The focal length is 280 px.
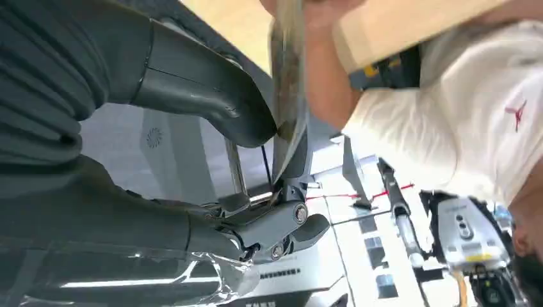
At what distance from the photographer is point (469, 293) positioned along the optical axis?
166.4cm

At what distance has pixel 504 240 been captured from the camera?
4.922 ft

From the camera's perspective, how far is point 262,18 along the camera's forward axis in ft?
1.21

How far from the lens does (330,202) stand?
624.2 centimetres

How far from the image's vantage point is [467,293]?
1.60 metres
